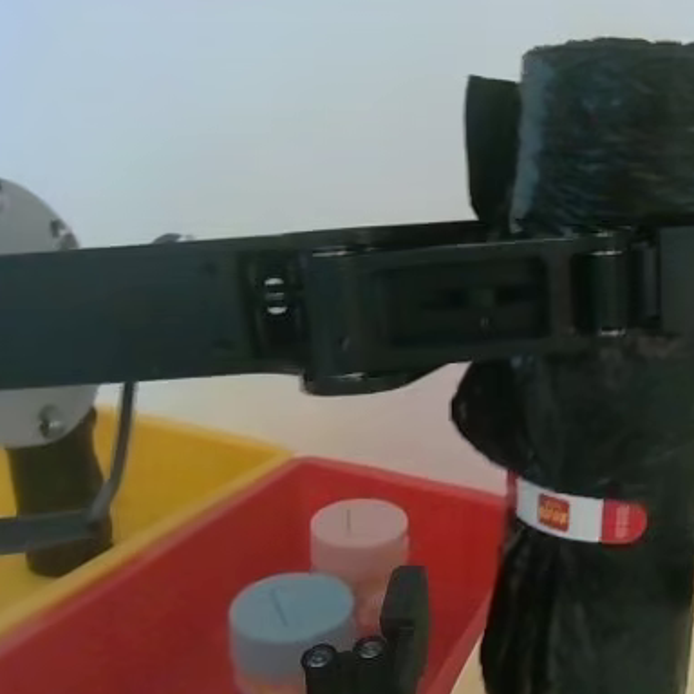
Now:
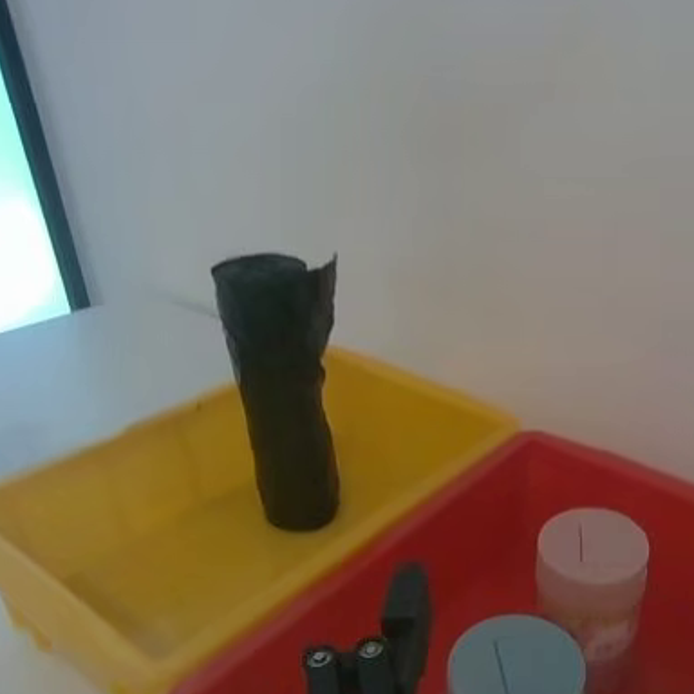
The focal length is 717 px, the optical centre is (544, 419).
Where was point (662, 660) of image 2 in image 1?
[432, 631]
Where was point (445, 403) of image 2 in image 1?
[220, 441]
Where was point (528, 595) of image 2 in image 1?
hidden
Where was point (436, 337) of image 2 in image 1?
[208, 394]
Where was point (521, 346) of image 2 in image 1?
[291, 393]
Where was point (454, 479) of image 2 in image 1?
[231, 495]
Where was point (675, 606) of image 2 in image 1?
[442, 591]
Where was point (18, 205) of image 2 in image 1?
out of view
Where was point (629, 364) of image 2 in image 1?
[390, 398]
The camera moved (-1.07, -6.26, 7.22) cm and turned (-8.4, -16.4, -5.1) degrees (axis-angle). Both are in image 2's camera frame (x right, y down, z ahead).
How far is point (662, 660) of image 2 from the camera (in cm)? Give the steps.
Match in image 1: (432, 631)
Lens distortion: small
With the camera's turn undone = (432, 631) rotated by (8.4, 16.4, 5.1) degrees = (626, 518)
Shift in y = 518 - 660 = -142 px
Pixels from centre = 518 - 419 = 99 px
Depth = (focal length × move down - pixels from centre × move ahead) / shift = (717 × (-6.26) - 99 × 7.22) / (-142) = (-4488.42 - 714.78) / (-142) = -5203.2 / (-142) = 36.6 cm
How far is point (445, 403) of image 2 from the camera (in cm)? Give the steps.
Match in image 1: (220, 441)
Lens distortion: small
With the camera's turn undone = (220, 441) rotated by (8.4, 16.4, 5.1) degrees = (447, 319)
Shift in y = 319 - 403 = -84 px
Pixels from centre = 319 - 419 = -100 px
Depth = (focal length × move down - pixels from centre × move ahead) / shift = (717 × (-6.26) - (-100) × 7.22) / (-84) = (-4488.42 - (-722)) / (-84) = -3766.42 / (-84) = 44.8 cm
